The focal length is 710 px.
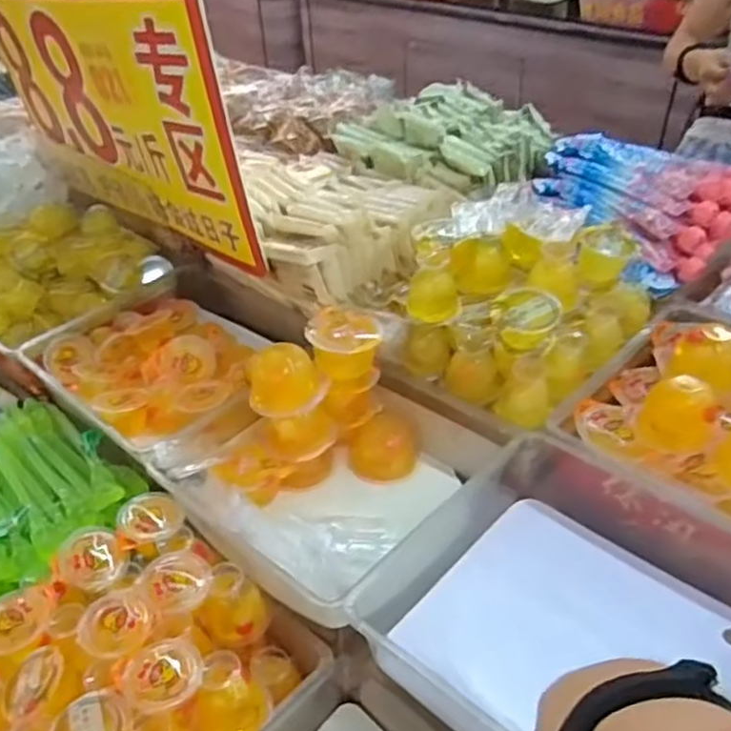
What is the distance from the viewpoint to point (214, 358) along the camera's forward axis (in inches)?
35.98

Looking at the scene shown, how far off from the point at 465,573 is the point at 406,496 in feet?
0.39

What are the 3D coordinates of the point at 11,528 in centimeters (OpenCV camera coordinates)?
(-40.2, 18.5, 76.8)

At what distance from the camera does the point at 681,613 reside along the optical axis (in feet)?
2.21

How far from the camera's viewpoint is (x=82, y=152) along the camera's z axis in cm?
109.6

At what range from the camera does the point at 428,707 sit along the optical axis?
1.983ft

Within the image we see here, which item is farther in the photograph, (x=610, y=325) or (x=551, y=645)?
(x=610, y=325)

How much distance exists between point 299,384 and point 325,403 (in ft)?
0.19

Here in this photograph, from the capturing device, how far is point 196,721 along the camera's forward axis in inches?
24.24

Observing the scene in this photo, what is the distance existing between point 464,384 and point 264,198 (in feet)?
1.17

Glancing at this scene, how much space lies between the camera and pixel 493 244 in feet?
2.79

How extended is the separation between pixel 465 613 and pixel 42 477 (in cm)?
52.9

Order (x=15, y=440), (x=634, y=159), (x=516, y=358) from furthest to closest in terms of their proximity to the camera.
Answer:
(x=634, y=159)
(x=15, y=440)
(x=516, y=358)

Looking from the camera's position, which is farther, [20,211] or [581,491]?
[20,211]

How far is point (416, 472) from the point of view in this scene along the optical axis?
0.84 m

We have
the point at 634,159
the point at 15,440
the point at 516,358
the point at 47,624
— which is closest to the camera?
the point at 47,624

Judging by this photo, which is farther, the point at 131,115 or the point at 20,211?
the point at 20,211

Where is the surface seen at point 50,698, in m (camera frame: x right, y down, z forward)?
(-0.277, 0.292, 0.583)

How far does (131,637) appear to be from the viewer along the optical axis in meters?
0.63

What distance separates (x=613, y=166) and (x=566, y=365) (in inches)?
14.97

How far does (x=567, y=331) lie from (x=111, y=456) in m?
0.56

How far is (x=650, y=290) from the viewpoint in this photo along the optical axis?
3.128ft

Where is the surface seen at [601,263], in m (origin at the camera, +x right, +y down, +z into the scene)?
(0.276, -0.116, 0.872)
